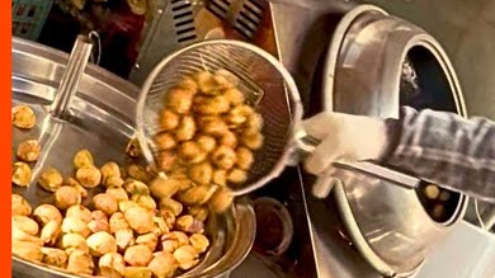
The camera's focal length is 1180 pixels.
1. Give me the longest visible dimension of the perforated colander at (258, 93). (in metres)
About 0.38 m.
2. Compute the depth of the large metal bowl at (381, 92) in camera coordinates. (in metres)
About 1.72 m.
3. Give me a length estimate for the large metal bowl at (381, 92). (in metres)
About 0.39 m.
4. Looking at the picture, what's the actual width of the perforated colander at (258, 93)? (in metres)
About 0.19 m.
5. What's the camera's distance to the gray plaid sleeve? (in metres)
About 1.43 m.
6. the depth at the perforated colander at (258, 93)? (in metres)
About 1.63 m.
